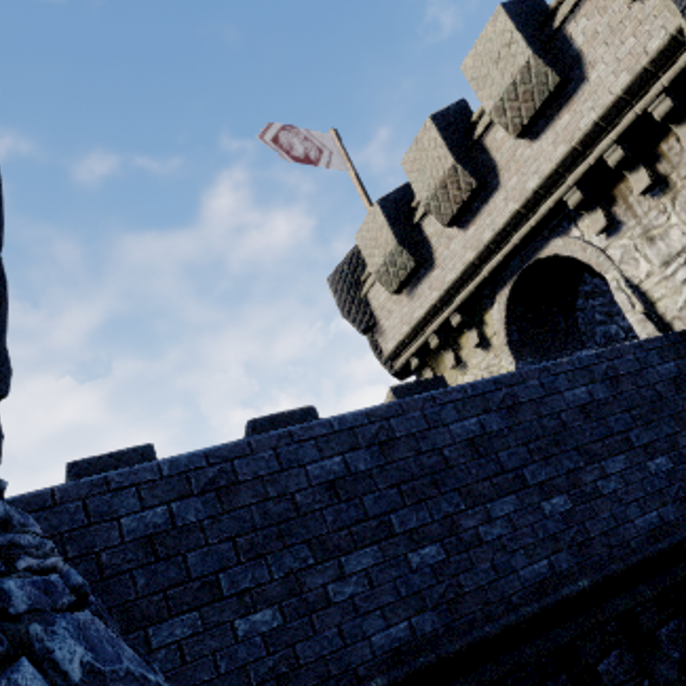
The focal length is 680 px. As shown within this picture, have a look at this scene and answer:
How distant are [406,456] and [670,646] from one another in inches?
156

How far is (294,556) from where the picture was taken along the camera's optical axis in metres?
6.42

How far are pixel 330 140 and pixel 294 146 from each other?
1599 millimetres

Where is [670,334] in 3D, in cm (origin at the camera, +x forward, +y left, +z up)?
(1022, -487, 13)

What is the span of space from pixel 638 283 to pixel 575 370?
3004 mm

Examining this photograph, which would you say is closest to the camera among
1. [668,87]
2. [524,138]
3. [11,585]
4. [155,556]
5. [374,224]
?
[11,585]

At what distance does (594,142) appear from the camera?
11.0 metres

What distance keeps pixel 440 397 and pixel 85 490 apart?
405 centimetres

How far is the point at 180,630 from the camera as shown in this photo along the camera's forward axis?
18.8ft

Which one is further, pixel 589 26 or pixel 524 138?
pixel 524 138

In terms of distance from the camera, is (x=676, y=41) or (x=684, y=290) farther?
(x=684, y=290)

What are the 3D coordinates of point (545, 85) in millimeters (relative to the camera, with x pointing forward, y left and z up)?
(11094, -3301, 4220)

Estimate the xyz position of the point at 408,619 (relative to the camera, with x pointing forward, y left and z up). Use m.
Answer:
(6.54, -0.62, -2.65)

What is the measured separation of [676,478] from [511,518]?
2.71 m

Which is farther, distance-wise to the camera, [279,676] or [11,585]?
[279,676]

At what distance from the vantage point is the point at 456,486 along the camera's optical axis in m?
7.49

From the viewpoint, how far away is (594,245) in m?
11.7

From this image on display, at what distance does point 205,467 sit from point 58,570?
8.78 feet

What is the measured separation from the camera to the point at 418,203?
1498 centimetres

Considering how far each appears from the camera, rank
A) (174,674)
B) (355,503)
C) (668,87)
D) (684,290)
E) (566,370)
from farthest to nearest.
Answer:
1. (684,290)
2. (668,87)
3. (566,370)
4. (355,503)
5. (174,674)

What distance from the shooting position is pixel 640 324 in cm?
1102

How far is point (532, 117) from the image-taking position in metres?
11.5

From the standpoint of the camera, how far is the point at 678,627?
325 inches
